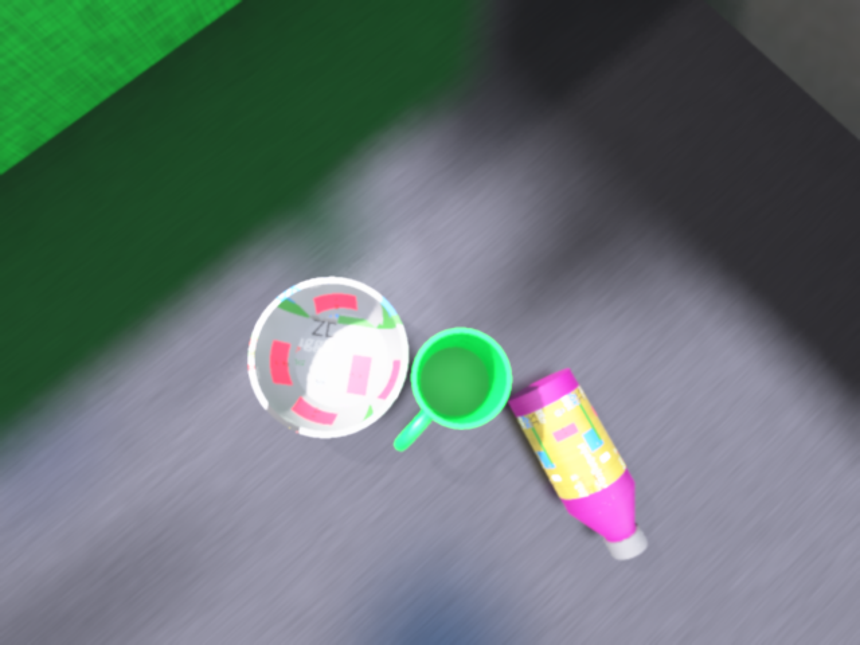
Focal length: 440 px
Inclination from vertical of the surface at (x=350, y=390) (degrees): 90 deg
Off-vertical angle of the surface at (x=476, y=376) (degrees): 90 deg
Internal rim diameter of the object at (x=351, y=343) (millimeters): 118 mm
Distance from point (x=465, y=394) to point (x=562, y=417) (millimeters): 90 mm
